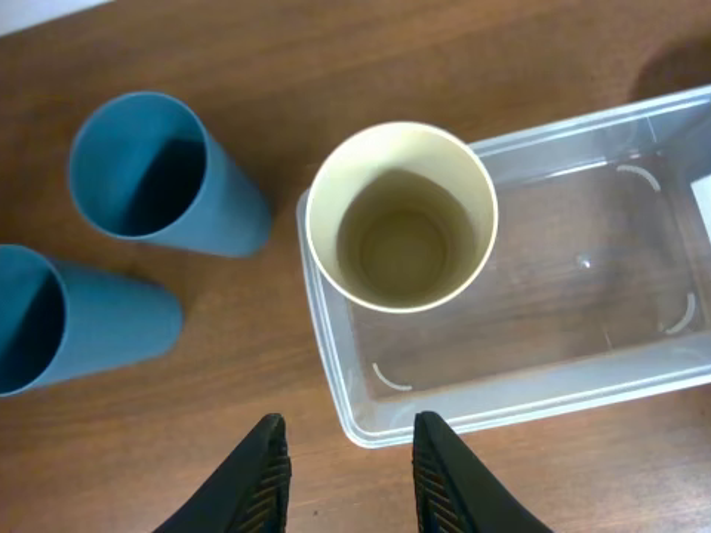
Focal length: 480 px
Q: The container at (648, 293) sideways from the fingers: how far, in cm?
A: 24.5 right
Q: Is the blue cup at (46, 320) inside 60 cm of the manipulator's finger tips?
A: Yes.
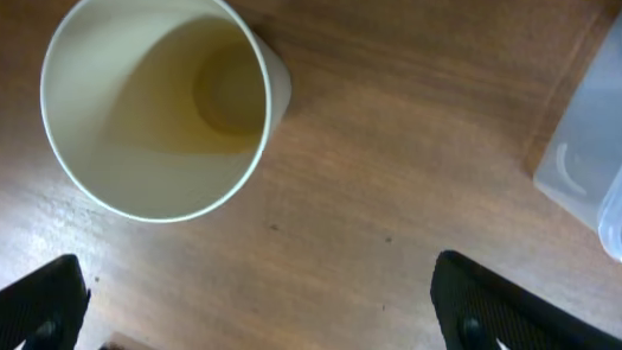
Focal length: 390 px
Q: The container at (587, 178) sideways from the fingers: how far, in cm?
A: 22.8 right
